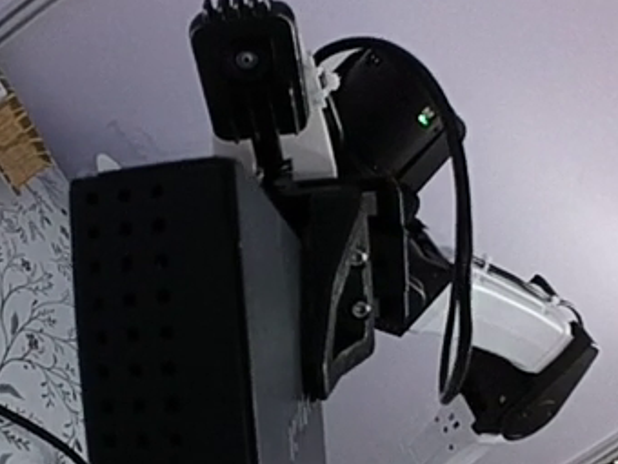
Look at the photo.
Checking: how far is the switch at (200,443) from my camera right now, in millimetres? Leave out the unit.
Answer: 80
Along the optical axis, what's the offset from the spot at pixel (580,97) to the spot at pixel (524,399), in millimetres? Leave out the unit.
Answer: -333
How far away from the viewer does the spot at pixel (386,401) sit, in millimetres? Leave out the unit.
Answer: 877
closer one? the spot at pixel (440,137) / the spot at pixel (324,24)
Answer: spot at pixel (440,137)
